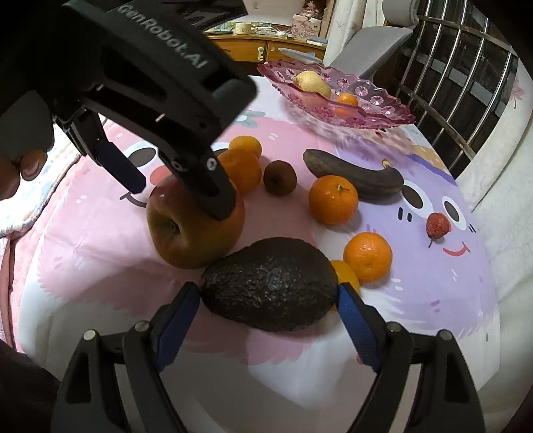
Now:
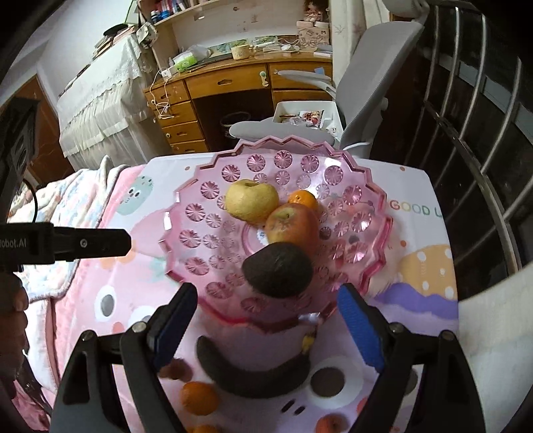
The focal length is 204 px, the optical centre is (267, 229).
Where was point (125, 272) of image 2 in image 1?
hidden
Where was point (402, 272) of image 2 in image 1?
[415, 151]
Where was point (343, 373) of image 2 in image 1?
[416, 192]
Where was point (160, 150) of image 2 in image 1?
hidden
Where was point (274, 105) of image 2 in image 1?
hidden
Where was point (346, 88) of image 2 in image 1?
[340, 66]
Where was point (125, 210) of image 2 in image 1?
hidden
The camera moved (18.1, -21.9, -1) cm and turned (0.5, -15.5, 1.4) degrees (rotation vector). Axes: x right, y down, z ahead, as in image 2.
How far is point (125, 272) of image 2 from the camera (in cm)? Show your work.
Same point in image 1: hidden, so can't triangulate
Depth by eye ≈ 28.7 cm
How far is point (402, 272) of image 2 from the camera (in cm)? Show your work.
Same point in image 1: (415, 151)
Lens distortion: too large to triangulate
Depth by eye ≈ 22.7 cm
